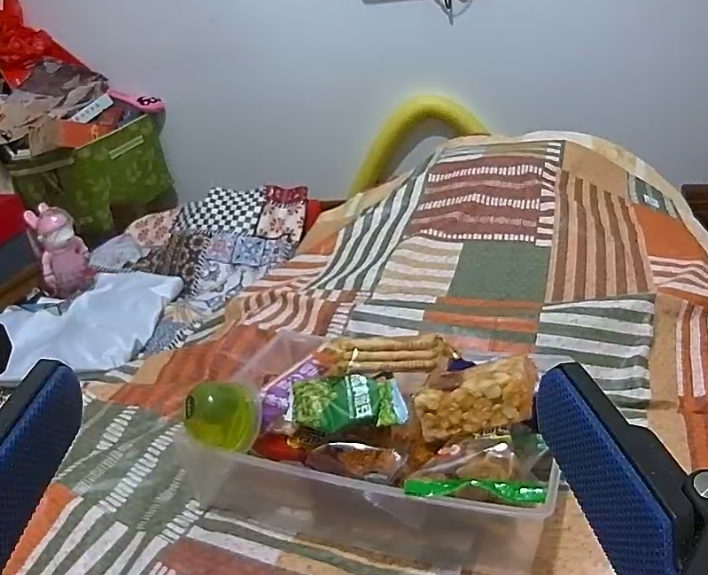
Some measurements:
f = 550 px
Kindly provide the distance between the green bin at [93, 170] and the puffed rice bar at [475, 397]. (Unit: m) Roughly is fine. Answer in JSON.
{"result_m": 1.59}
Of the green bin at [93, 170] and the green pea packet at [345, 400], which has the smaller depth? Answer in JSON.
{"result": "green pea packet"}
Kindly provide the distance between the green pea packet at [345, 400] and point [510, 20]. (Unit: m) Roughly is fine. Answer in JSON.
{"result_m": 1.43}
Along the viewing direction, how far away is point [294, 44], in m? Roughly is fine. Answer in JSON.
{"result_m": 1.63}
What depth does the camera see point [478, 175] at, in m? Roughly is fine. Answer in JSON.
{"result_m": 0.76}
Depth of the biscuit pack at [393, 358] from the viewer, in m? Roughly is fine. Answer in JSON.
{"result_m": 0.38}
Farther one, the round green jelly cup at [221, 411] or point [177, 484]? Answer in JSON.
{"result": "point [177, 484]"}
